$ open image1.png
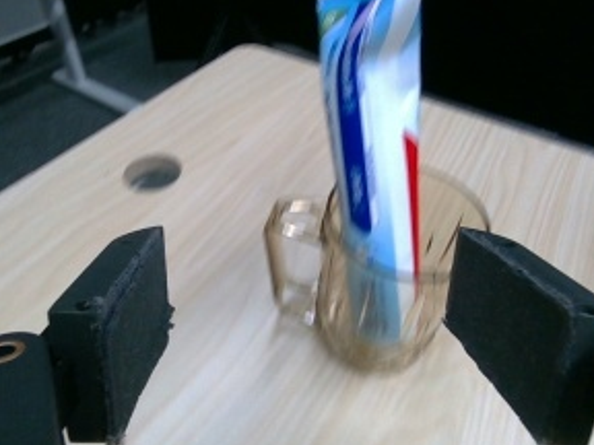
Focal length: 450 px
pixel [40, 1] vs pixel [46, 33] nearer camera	Pixel [40, 1]
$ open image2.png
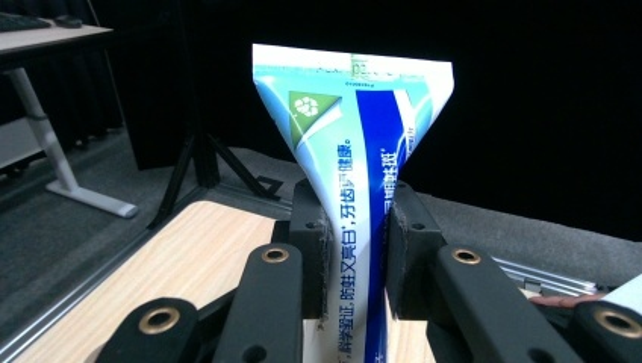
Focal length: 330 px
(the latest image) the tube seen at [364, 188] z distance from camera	3.4 inches
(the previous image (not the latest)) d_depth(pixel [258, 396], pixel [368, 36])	2.4 inches
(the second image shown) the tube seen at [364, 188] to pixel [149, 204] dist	65.4 inches
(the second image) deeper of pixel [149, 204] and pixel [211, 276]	Pixel [149, 204]
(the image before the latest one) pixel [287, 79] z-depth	19.8 inches
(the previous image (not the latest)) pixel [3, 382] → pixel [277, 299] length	9.4 inches
